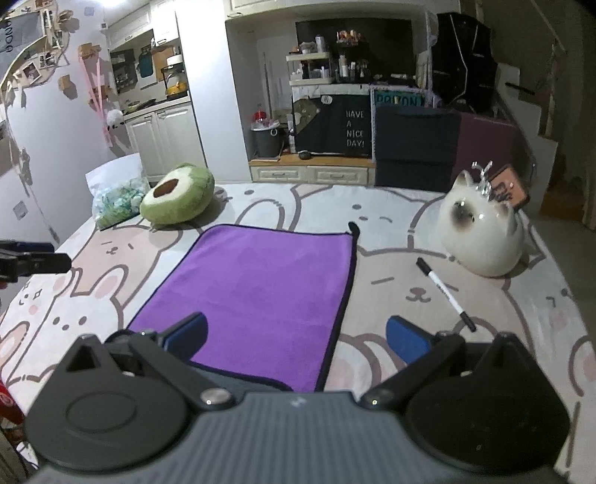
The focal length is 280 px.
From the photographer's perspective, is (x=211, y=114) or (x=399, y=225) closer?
(x=399, y=225)

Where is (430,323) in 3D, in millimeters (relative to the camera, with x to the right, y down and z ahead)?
(170, 90, 318)

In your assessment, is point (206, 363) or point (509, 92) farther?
point (509, 92)

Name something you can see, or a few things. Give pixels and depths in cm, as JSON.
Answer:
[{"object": "white cat-shaped jar", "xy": [482, 238], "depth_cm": 33.6}, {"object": "black-capped marker", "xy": [445, 293], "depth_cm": 34.6}, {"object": "green avocado plush", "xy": [178, 198], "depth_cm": 51.4}]

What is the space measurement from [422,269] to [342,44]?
76.79 inches

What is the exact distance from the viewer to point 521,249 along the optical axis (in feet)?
1.071

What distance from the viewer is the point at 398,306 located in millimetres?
348

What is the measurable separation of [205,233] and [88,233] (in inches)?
16.54

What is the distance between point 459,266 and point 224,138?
2205 millimetres

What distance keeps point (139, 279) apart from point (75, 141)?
888 millimetres

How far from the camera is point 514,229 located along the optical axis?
0.310 metres

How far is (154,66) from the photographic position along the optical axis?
7.271ft

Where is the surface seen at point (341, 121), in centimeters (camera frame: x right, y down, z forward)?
(33.2, -100.3, 191.8)

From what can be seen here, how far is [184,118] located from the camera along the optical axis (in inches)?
83.00

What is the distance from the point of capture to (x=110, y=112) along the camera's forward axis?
908 millimetres

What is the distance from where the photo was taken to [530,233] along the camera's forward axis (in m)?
0.424

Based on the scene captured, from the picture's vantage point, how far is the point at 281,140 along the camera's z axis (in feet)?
7.310

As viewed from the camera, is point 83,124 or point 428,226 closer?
point 428,226
